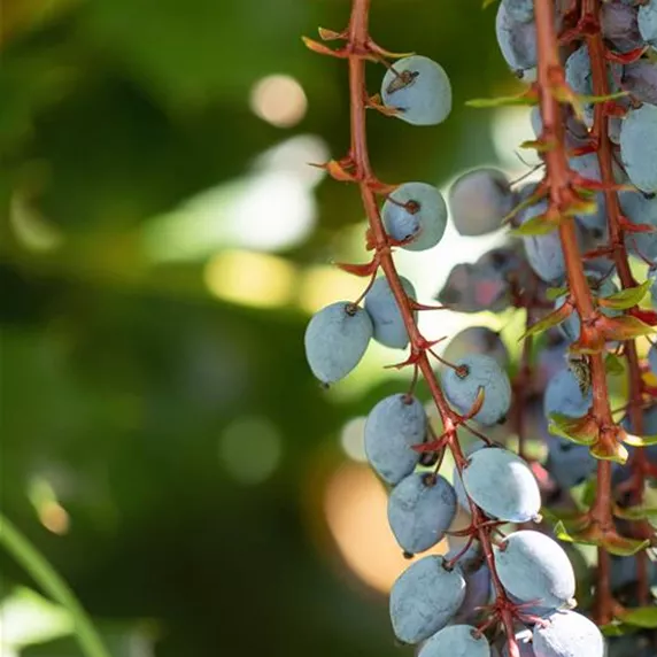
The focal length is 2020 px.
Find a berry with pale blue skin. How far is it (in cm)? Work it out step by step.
Location: (394, 437)
Edge pixels: (386, 481), (402, 394)
Size in pixels = √((402 - 386)² + (481 - 394)²) = 88 px
Actual size ≈ 1.1 cm
Depth = focal length · actual size / size in pixels = 2020 · 1.1 / 88 = 25.2 cm
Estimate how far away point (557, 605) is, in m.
0.24
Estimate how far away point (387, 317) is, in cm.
25.8
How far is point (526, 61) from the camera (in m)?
0.25
